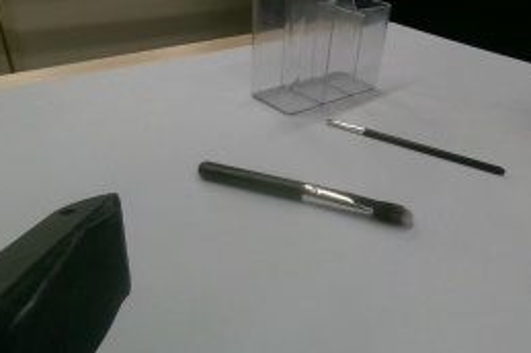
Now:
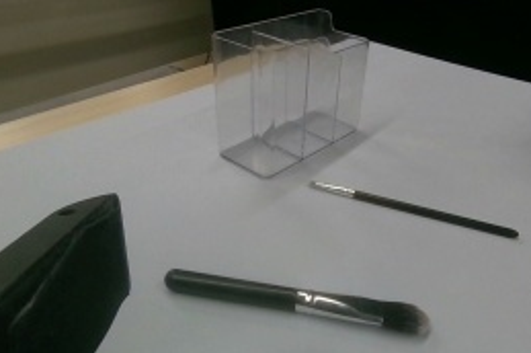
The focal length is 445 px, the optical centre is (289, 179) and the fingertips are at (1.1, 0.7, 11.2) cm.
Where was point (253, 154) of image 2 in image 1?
[279, 97]
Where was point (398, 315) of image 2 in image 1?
[387, 209]
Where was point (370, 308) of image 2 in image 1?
[364, 202]
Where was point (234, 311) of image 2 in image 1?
[252, 196]
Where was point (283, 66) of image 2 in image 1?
[313, 27]
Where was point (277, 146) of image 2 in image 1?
[302, 93]
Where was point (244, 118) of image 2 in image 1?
[275, 70]
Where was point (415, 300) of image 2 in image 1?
[404, 203]
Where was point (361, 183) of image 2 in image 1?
[373, 125]
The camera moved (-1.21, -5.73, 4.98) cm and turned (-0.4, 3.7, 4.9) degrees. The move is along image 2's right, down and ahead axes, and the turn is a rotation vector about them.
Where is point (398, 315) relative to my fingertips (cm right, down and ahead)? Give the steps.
Match in image 1: (387, 209)
Lens distortion: small
With the camera's turn undone = (387, 209) rotated by (0.4, -3.7, -4.9) degrees = (359, 198)
Shift in y = 198 - 315 = -117 px
Pixels from centre = 198 - 179 = 19 px
Depth = (focal length · move down - pixels from centre · move ahead) / shift = (445 · (-5.73) - 19 · 4.98) / (-117) = (-2549.85 - 94.62) / (-117) = -2644.47 / (-117) = 22.6 cm
Right of the camera = (x - centre x) · depth / focal length = (398 - 289) · 22.6 / 445 = 5.5 cm
Down from the camera = (y - centre y) · depth / focal length = (315 - 179) · 22.6 / 445 = 6.9 cm
From the fingertips = (right, down, depth) - fingertips = (5.5, 6.9, 22.6) - (1.1, 0.7, 11.2) = (4.4, 6.2, 11.4) cm
Between the fingers? no
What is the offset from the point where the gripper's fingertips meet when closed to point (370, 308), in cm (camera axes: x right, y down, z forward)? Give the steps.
Match in image 1: (364, 202)
Lens distortion: small
With the camera's turn undone = (364, 202) rotated by (0.4, -3.7, -4.9) degrees = (336, 193)
Shift in y = 193 - 308 = -115 px
Pixels from centre = 193 - 179 = 14 px
Depth = (focal length · move down - pixels from centre · move ahead) / shift = (445 · (-5.73) - 14 · 4.98) / (-115) = (-2549.85 - 69.72) / (-115) = -2619.57 / (-115) = 22.8 cm
Right of the camera = (x - centre x) · depth / focal length = (370 - 289) · 22.8 / 445 = 4.2 cm
Down from the camera = (y - centre y) · depth / focal length = (308 - 179) · 22.8 / 445 = 6.6 cm
From the fingertips = (right, down, depth) - fingertips = (4.2, 6.6, 22.8) - (1.1, 0.7, 11.2) = (3.1, 5.9, 11.6) cm
Between the fingers? no
